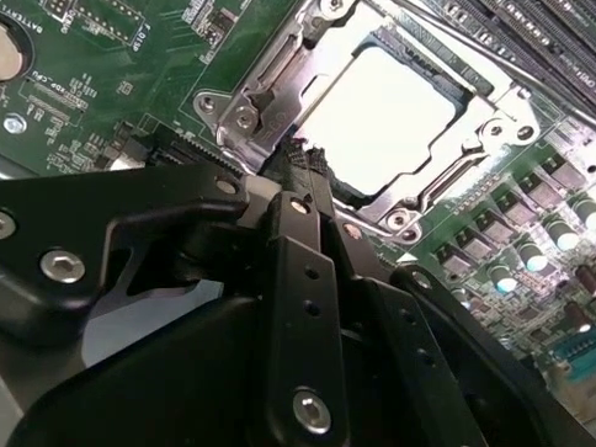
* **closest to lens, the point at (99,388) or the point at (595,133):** the point at (99,388)
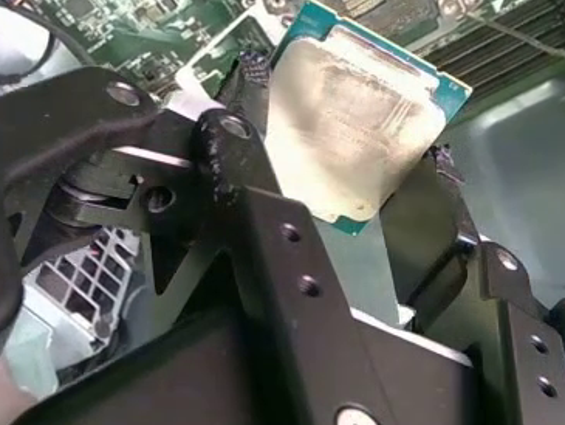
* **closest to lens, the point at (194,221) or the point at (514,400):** the point at (514,400)
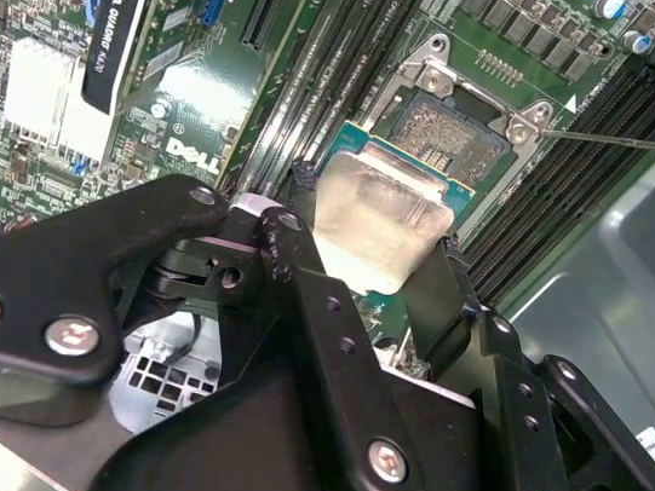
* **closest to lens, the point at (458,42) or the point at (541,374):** the point at (541,374)
